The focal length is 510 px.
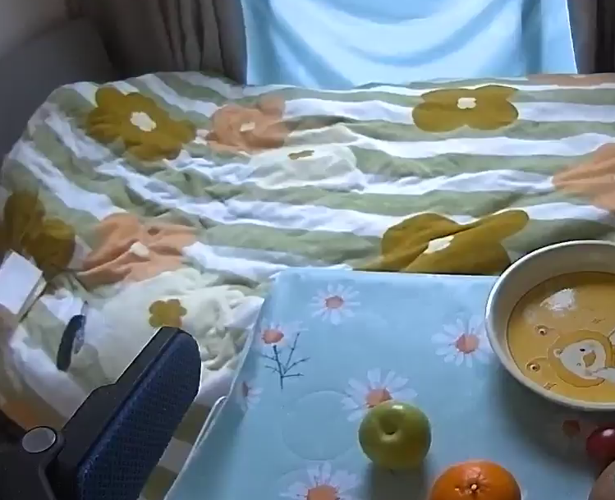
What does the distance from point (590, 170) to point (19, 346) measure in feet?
3.85

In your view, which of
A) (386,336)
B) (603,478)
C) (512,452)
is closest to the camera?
(603,478)

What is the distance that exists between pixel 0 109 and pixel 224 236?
77.0cm

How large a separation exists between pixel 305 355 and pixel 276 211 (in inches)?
23.29

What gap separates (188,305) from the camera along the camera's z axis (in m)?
0.84

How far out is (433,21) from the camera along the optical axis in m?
1.50

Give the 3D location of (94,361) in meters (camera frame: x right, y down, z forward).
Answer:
(-0.361, 0.191, 0.783)

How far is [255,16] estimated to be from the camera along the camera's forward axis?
1.63 meters

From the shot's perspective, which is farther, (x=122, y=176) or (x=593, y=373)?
(x=122, y=176)

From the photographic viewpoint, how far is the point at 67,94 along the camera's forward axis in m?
1.21

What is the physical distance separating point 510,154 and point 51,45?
4.517ft

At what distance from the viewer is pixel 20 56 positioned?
49.41 inches

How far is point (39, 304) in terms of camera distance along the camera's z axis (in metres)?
0.93

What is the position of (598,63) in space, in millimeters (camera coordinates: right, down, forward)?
(919, -592, 1343)

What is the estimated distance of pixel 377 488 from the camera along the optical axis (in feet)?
1.16

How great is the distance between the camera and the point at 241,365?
1.491 feet

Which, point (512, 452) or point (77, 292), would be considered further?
point (77, 292)

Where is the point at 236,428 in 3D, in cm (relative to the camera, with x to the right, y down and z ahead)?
(-6.6, 15.5, 42.1)

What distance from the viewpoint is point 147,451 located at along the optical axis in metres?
0.09

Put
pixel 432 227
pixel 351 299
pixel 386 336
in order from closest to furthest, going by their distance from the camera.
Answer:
1. pixel 386 336
2. pixel 351 299
3. pixel 432 227

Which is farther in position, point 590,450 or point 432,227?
point 432,227

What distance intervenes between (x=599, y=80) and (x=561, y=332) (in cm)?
108.7

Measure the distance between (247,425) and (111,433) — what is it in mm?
365
